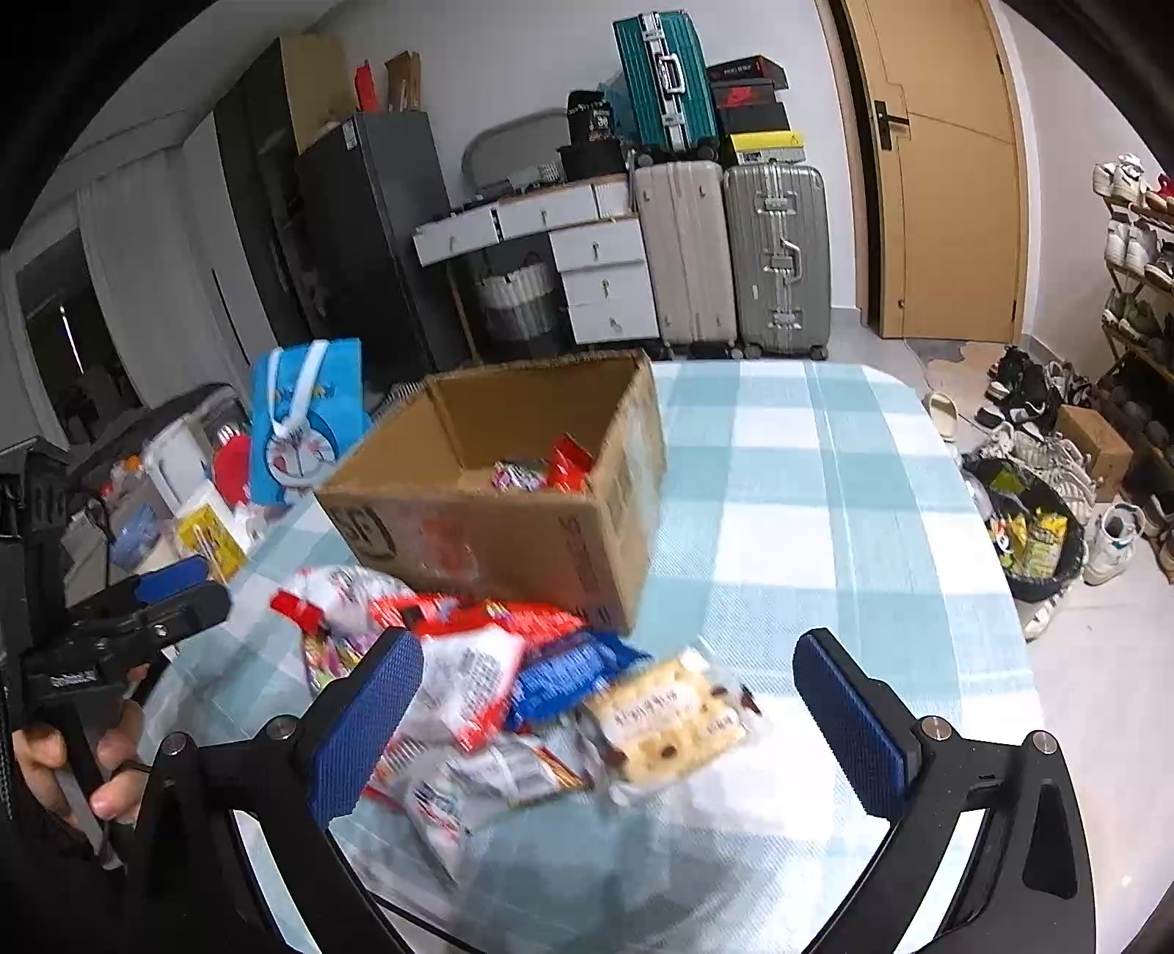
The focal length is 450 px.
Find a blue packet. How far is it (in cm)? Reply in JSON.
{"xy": [573, 674], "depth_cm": 21.0}
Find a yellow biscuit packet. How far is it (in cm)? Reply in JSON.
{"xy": [660, 720], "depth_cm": 20.9}
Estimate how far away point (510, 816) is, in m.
0.193
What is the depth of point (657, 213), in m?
1.438
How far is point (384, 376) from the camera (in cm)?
232.8
